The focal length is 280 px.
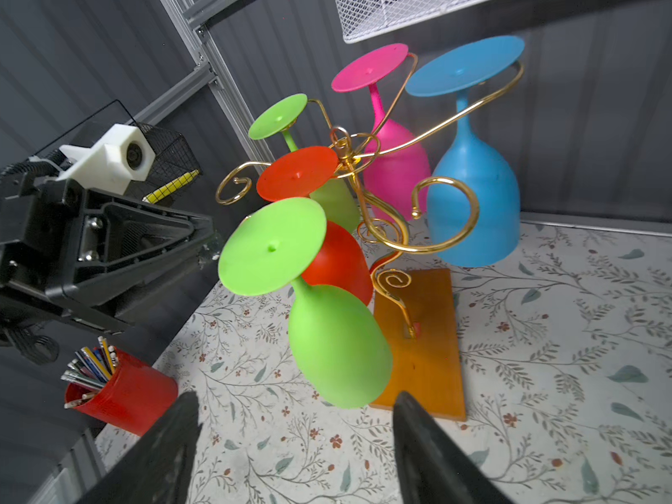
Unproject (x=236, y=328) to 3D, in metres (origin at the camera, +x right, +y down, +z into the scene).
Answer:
(-0.225, 0.157, 0.602)

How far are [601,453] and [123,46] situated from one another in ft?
2.955

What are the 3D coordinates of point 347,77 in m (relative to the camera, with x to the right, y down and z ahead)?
(0.009, -0.168, 0.292)

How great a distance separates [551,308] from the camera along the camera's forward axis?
43.8 cm

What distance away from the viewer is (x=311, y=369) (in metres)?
0.212

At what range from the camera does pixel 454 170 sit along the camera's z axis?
25.5cm

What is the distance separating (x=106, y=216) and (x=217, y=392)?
46.6 cm

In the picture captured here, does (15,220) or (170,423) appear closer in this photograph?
(170,423)

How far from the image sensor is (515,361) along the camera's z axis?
16.13 inches

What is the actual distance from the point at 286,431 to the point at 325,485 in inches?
3.52

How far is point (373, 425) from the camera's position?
0.409 meters

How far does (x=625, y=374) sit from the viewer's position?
37.1 centimetres

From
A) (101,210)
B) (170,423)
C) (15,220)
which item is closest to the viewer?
(170,423)

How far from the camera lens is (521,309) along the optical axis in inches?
17.65

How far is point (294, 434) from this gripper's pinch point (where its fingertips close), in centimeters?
40.2

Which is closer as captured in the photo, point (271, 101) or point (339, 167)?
point (339, 167)

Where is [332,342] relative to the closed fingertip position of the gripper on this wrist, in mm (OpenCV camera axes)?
(9, 11, 110)

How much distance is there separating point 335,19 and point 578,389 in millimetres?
585

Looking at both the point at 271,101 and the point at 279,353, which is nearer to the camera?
the point at 279,353

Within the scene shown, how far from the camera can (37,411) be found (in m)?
0.476

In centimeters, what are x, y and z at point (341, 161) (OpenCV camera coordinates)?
(0.2, -7.3, 24.3)

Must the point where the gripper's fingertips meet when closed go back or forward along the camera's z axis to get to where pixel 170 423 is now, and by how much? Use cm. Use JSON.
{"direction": "back", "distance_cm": 2.2}

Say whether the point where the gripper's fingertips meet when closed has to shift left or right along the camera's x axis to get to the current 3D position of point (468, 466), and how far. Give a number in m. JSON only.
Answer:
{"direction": "right", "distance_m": 0.042}

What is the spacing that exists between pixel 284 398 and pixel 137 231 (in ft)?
1.288

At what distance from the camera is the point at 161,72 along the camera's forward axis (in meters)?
0.555

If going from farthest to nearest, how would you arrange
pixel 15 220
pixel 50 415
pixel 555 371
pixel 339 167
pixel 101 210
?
pixel 50 415, pixel 555 371, pixel 339 167, pixel 101 210, pixel 15 220

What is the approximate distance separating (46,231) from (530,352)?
1.670 ft
